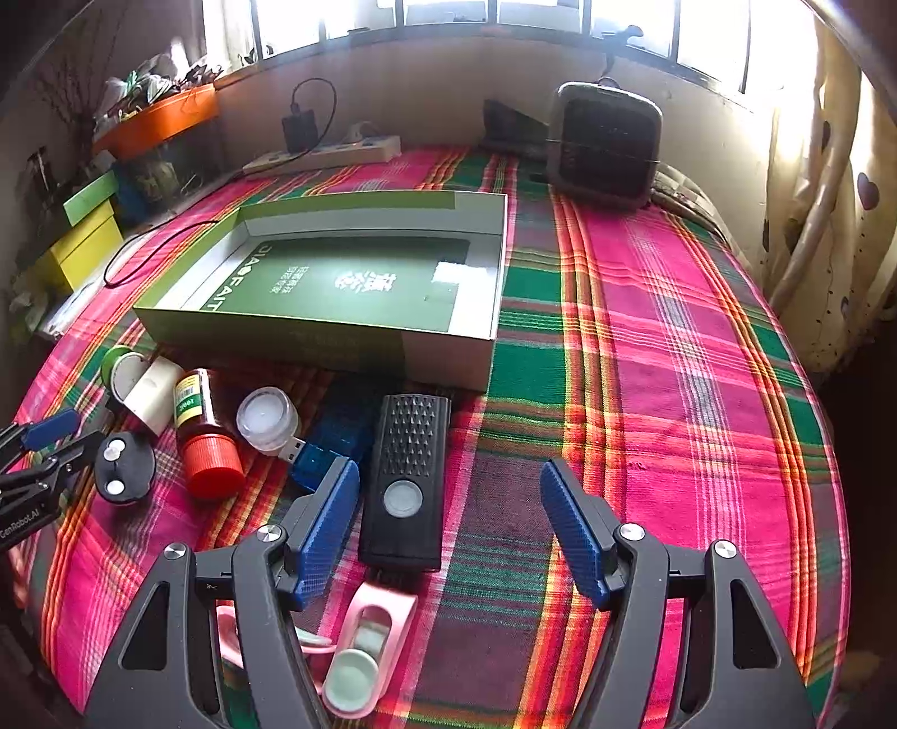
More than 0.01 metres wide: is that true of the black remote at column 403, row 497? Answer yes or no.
yes
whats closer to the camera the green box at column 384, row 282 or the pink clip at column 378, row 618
pink clip
